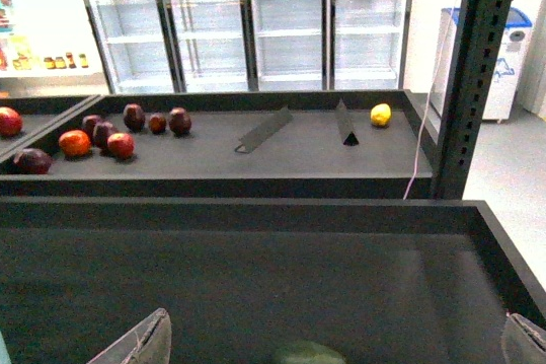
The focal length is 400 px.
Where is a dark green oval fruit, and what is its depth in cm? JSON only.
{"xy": [306, 363], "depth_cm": 52.7}
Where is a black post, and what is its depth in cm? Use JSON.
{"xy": [483, 7], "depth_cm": 64.0}
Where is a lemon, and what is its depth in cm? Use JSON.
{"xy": [380, 114], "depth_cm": 138.1}
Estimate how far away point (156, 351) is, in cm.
8.9
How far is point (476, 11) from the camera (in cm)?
66.0
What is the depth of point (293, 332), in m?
0.630
